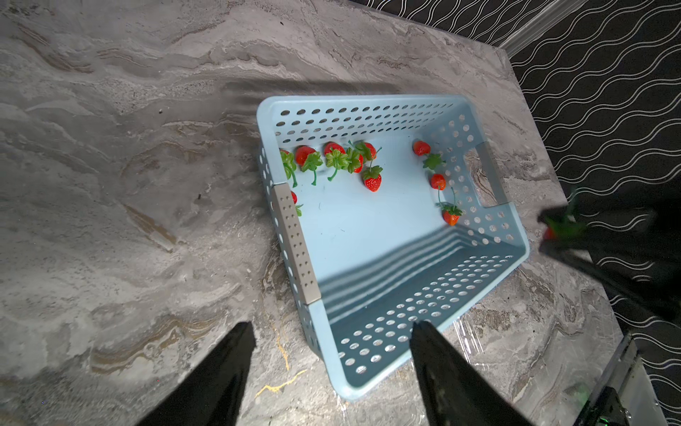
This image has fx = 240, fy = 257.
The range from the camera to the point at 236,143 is 9.8 in.
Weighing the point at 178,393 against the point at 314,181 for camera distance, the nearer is the point at 178,393.
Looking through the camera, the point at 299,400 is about 8.5 in away.
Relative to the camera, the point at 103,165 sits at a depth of 7.7 in.
